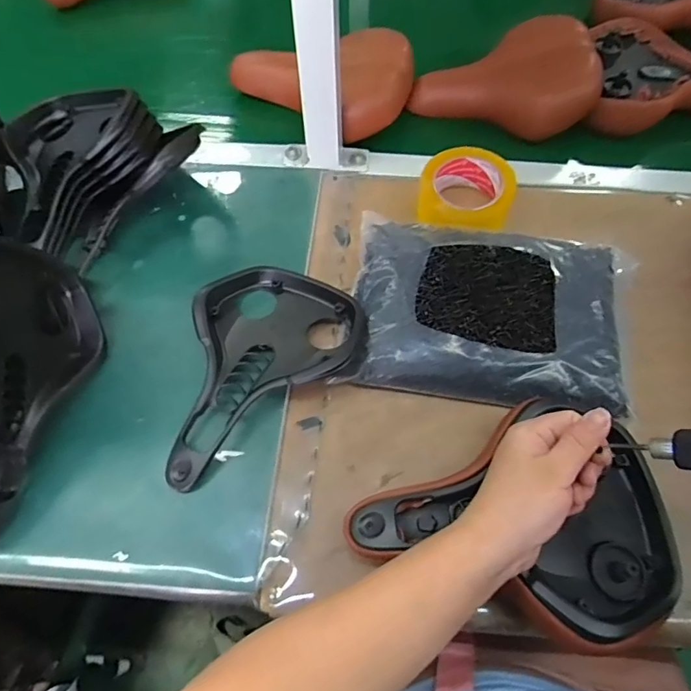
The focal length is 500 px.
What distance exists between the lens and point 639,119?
23.79 inches

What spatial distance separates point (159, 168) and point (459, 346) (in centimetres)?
35.2

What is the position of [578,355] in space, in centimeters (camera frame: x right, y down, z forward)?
(21.7, 1.0, 45.9)

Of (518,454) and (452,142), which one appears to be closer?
(518,454)

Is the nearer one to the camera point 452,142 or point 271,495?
point 271,495

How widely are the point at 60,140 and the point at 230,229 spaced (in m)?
0.22

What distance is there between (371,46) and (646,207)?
0.38 meters

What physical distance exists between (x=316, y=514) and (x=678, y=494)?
333mm

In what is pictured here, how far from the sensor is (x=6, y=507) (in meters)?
0.45

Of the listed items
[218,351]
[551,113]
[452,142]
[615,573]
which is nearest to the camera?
[615,573]

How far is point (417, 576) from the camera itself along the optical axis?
0.31 meters

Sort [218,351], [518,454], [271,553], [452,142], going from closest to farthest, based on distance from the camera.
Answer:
[518,454], [271,553], [218,351], [452,142]

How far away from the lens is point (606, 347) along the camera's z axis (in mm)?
462

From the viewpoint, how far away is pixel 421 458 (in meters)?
0.47

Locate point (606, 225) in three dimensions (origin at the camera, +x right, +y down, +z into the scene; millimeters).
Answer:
(321, -147, 606)

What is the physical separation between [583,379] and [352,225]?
308mm

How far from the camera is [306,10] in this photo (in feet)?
1.56

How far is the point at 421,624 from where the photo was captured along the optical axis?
298mm

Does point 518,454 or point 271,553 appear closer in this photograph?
point 518,454

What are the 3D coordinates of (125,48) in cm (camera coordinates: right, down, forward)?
(-40.9, -55.2, 96.3)

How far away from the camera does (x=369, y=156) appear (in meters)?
0.64

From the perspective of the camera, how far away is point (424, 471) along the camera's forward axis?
1.536 ft

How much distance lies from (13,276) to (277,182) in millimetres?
324
